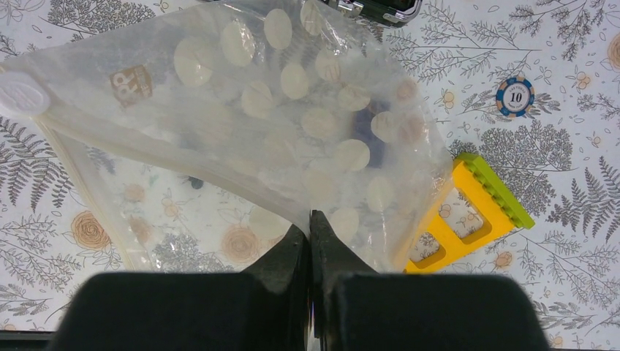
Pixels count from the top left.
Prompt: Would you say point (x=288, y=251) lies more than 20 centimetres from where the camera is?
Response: no

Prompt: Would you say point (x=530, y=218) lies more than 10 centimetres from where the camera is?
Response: yes

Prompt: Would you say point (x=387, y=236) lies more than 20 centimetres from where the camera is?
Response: yes

